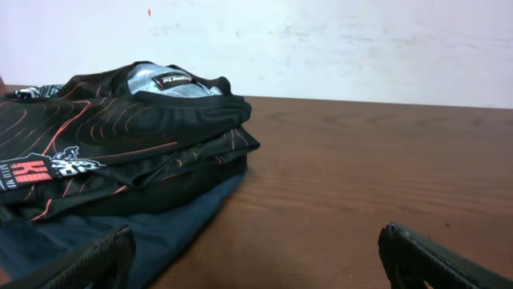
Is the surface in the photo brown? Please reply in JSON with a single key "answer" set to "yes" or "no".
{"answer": "yes"}
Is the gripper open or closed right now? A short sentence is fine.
The gripper is open.
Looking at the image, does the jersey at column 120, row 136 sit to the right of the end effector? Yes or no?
no
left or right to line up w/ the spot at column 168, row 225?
left
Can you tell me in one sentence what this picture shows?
A pile of dark fabric with red trim and white lettering lies on the left of a brown wooden surface in front of a pale wall, with the dark tips of a gripper showing at the bottom corners.
